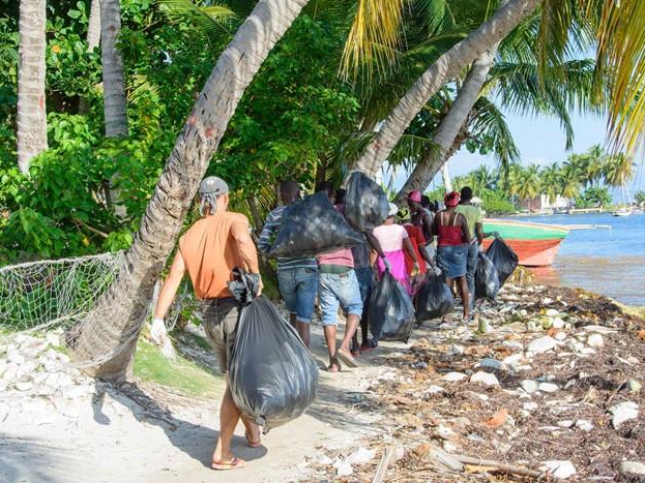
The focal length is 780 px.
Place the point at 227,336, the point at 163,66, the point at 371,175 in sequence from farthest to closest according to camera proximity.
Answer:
the point at 371,175
the point at 163,66
the point at 227,336

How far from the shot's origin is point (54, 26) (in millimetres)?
8983

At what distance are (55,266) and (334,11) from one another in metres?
7.11

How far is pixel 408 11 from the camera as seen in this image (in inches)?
525

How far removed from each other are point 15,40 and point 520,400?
7.16 metres

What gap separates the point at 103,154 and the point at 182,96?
5.47 ft

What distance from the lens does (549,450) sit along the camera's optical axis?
476 centimetres

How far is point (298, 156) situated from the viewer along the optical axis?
812 centimetres

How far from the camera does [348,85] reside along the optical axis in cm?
1140

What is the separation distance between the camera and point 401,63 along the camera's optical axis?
12.3m

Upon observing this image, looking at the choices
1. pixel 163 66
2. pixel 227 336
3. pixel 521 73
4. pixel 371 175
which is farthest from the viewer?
pixel 521 73

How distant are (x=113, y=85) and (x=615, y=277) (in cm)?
1585

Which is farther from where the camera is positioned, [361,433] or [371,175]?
[371,175]

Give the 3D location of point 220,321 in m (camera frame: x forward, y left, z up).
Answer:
(4.44, 0.58, -0.45)

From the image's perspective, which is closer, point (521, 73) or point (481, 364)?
point (481, 364)

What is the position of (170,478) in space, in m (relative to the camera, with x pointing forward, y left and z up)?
(4.36, 0.85, -1.32)

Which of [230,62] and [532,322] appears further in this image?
[532,322]

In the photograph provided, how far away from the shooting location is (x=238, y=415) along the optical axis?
4.43 m

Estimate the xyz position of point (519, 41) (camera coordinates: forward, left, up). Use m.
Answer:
(13.18, -3.32, 3.37)

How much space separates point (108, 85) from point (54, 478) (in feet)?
12.9

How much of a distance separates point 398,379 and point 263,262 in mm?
4179

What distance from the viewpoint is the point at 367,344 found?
8014mm

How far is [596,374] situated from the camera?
6665mm
